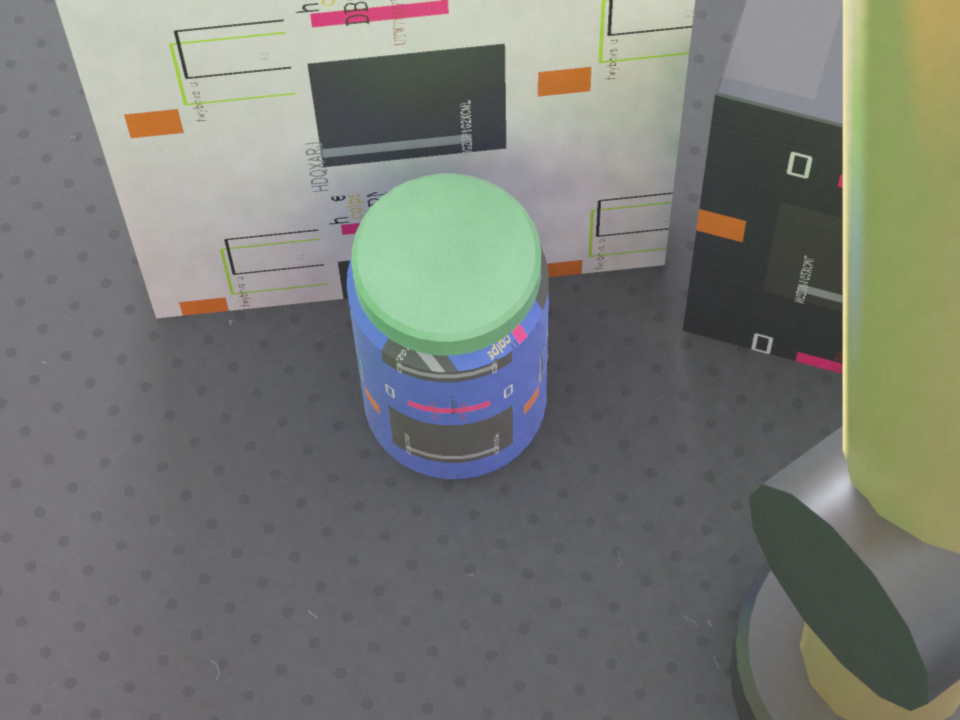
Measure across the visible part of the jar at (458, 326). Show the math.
Real size: about 6.7 cm
Edge pixels: (353, 326), (547, 326)
Apparent size = 547 - 353 = 194 px
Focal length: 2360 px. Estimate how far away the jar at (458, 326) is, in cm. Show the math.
Distance from the camera = focal length * real size / apparent size = 2360 * 6.7 / 194 = 81.5 cm
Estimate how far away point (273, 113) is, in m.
0.80
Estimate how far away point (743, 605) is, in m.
0.84
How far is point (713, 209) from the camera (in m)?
0.83
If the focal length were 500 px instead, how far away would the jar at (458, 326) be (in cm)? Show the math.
Distance from the camera = focal length * real size / apparent size = 500 * 6.7 / 194 = 17.3 cm
